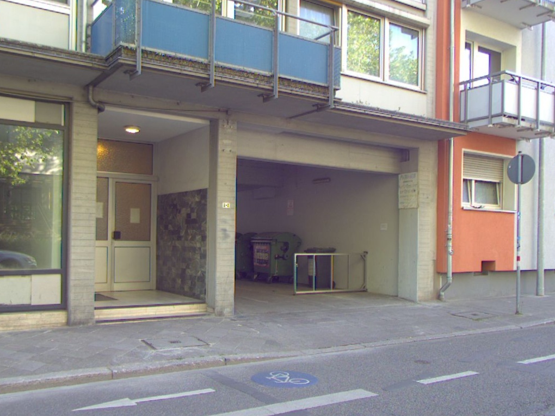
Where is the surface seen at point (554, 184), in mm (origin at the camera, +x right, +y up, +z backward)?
(8013, 647, -16810)

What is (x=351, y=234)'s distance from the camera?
47.0ft

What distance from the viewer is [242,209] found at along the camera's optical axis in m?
18.5

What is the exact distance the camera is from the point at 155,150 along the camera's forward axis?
37.3 ft

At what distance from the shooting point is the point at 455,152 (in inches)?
516

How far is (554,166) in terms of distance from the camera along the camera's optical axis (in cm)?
1669

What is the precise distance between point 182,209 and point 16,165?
4032mm

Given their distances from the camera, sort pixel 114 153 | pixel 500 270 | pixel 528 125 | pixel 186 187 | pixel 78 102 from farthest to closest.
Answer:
pixel 500 270
pixel 528 125
pixel 114 153
pixel 186 187
pixel 78 102

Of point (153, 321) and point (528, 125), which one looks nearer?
point (153, 321)

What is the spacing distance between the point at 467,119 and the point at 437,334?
18.9ft

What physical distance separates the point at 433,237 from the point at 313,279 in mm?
3266

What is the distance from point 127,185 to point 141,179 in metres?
0.33

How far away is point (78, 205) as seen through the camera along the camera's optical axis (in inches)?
311

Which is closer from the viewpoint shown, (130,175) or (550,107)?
(130,175)

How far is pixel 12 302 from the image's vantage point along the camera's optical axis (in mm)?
7423

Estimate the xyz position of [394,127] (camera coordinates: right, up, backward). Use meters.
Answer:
(2.40, 1.62, -11.71)

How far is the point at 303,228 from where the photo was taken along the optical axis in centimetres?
1586

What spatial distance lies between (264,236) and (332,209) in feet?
6.71

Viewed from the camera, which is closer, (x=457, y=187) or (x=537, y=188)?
(x=457, y=187)

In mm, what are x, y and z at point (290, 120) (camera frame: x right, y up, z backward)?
(220, 1596, -10428)

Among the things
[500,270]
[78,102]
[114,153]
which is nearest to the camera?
[78,102]

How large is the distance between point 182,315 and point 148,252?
2.80 metres

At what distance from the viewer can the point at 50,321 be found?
764 cm
